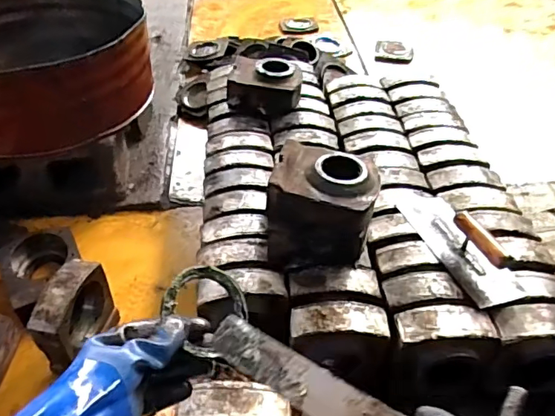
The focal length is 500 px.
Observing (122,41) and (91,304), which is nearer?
(91,304)

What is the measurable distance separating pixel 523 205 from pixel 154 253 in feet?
2.876

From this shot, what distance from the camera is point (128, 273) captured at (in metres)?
1.035

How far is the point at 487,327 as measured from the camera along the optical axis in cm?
78.0

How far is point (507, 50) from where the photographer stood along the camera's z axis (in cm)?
171.0

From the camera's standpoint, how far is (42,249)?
103.6 centimetres

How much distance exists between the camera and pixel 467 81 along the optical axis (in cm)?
161.2

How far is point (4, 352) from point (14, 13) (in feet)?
2.772

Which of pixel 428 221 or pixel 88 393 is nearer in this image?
pixel 88 393

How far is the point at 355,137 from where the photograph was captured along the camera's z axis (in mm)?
1152

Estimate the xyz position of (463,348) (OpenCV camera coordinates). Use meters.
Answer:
(0.286, 0.216, 0.779)

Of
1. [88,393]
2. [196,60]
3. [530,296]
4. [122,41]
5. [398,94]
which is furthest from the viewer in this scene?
[196,60]

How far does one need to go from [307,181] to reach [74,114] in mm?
516

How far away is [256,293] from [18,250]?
0.540 metres

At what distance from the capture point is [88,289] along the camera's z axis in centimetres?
92.4

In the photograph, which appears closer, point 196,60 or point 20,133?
point 20,133

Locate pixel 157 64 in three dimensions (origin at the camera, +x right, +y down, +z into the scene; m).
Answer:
(-0.404, -0.482, 1.650)

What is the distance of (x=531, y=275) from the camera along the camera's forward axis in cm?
85.6

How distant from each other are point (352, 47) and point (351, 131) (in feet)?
2.377

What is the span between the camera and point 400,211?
966mm

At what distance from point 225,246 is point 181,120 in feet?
2.246

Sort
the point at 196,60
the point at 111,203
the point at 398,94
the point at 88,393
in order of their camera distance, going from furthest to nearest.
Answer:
the point at 196,60 → the point at 398,94 → the point at 111,203 → the point at 88,393

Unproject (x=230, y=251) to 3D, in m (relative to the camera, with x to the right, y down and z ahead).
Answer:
(-0.084, 0.077, 0.881)
